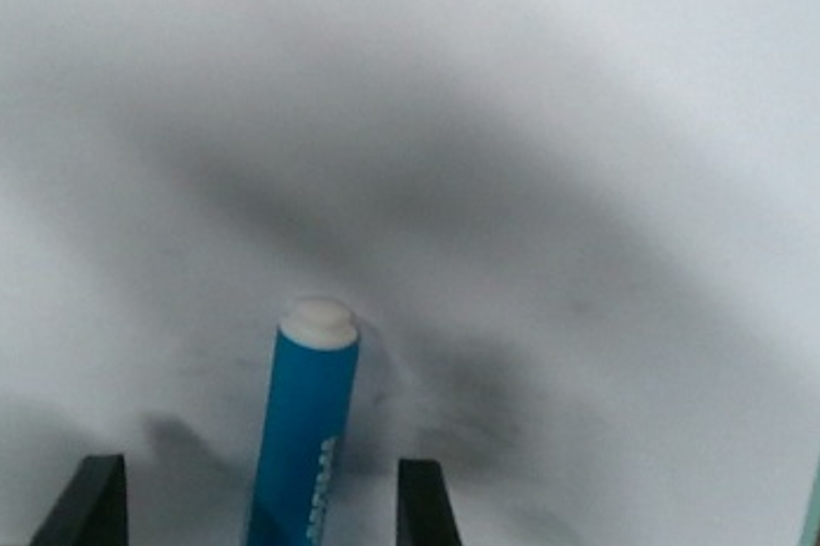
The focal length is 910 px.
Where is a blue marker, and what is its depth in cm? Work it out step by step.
Position in the image: (312, 371)
Edge pixels: (249, 515), (321, 527)
Size in pixels = sqrt((321 - 249)**2 + (527 - 515)**2) = 73 px
Actual size ~ 1.5 cm
Distance = focal length * actual size / size in pixels = 910 * 1.5 / 73 = 18.7 cm
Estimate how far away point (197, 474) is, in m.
0.192
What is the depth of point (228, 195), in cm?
18.0
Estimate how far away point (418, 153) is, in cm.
17.6
